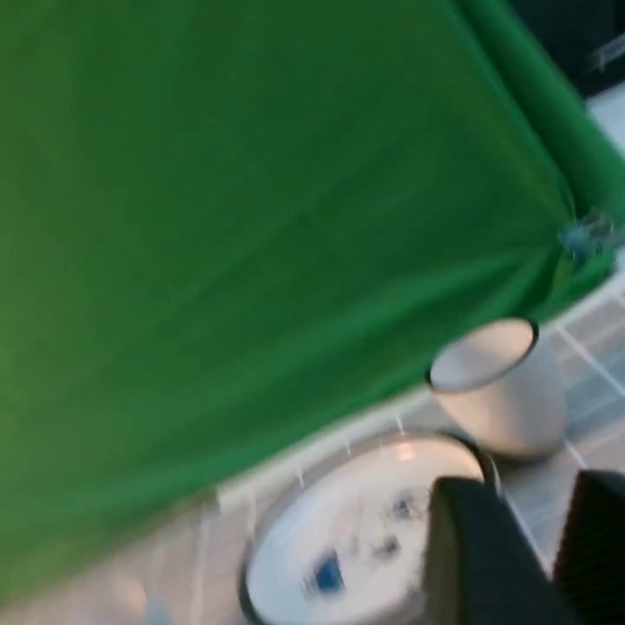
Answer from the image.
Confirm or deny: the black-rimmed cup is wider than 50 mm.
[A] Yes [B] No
[A] Yes
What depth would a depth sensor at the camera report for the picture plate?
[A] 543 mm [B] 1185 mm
[A] 543 mm
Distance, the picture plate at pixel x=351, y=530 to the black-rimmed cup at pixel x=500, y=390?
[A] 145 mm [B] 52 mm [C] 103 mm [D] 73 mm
[A] 145 mm
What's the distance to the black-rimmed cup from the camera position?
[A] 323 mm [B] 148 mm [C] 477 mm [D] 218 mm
[C] 477 mm
